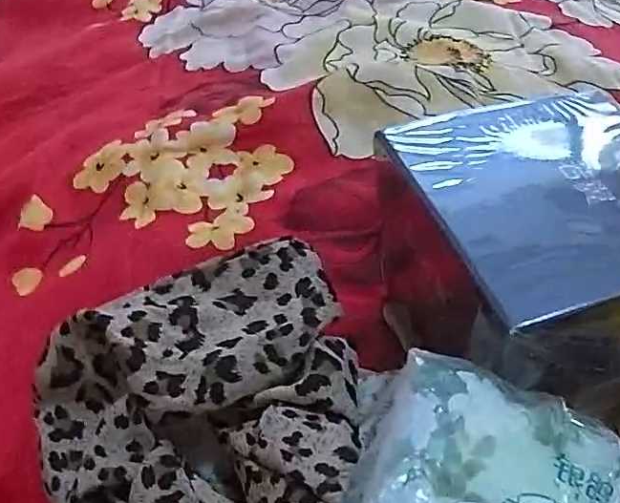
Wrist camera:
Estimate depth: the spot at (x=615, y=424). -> Roughly 14.9 centimetres.
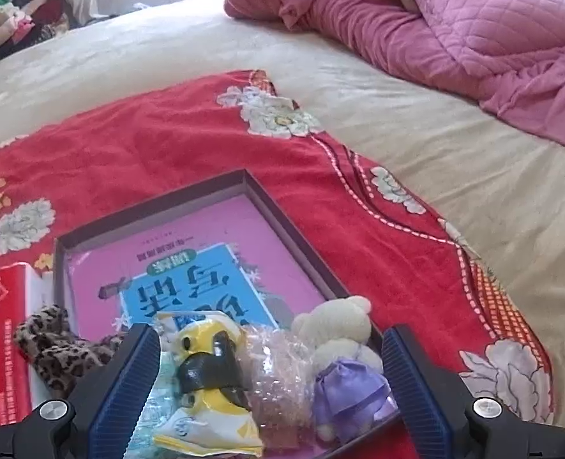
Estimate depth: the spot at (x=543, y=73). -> Roughly 53.2 centimetres.
